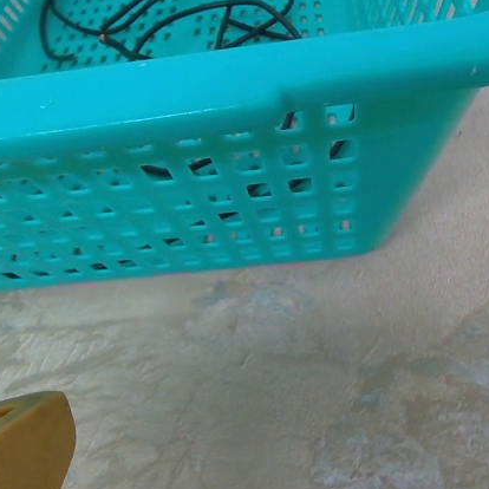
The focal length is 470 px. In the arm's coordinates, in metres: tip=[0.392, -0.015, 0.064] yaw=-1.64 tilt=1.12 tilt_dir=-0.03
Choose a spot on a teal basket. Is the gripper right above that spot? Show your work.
Teal basket: pixel (46, 196)
Where the gripper would land: (321, 471)
Offset right in the picture ≈ -0.066 m
Offset up in the picture ≈ 0.053 m
Picture right, in the arm's axes = (cos(yaw), sin(yaw)) = (cos(-1.64), sin(-1.64)) = (-0.069, -0.998)
Picture up, in the arm's axes = (-sin(yaw), cos(yaw)) = (0.998, -0.069)
Move = offset right × picture right + offset up × picture up = -0.066 × (-0.069, -0.998) + 0.053 × (0.998, -0.069) = (0.057, 0.062) m
Goal = tip + move = (0.392, -0.015) + (0.057, 0.062) = (0.449, 0.047) m
Distance to move = √(0.057² + 0.062²) = 0.084 m
Lined up (within 0.02 m)? 0.084 ≥ 0.02, so no
